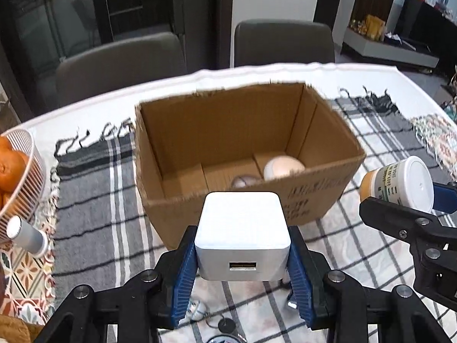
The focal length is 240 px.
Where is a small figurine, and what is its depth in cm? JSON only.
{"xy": [197, 311], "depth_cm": 24.0}
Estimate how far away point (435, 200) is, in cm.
12.3
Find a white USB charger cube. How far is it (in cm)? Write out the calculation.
Pixel: (243, 236)
Opposite edges: (195, 236), (289, 236)
Size in pixels = 289 - 195 = 94 px
Real size: about 4.3 cm
Distance from the camera = focal length * real size / size in pixels = 240 * 4.3 / 94 = 11.0 cm
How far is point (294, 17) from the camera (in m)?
1.30
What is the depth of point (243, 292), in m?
0.28
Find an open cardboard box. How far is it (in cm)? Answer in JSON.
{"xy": [193, 211], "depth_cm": 20.7}
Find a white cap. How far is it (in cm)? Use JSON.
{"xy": [400, 184], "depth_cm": 11.4}
